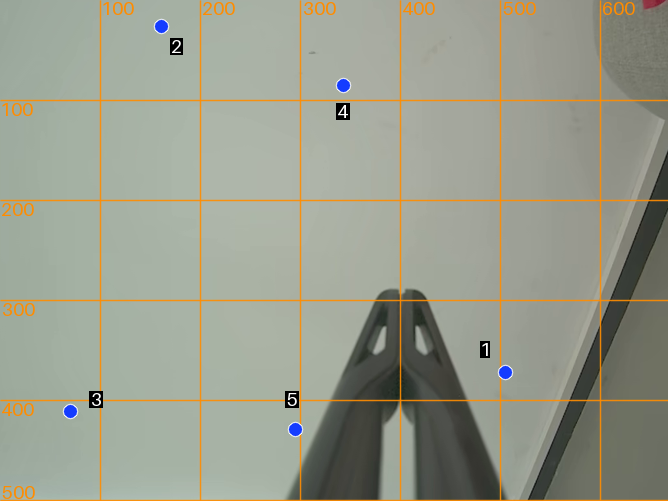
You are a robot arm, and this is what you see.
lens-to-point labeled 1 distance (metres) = 0.770
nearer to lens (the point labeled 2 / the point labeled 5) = point labeled 2
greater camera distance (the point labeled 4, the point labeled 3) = point labeled 3
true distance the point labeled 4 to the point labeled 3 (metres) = 0.872
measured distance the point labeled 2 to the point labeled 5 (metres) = 0.772
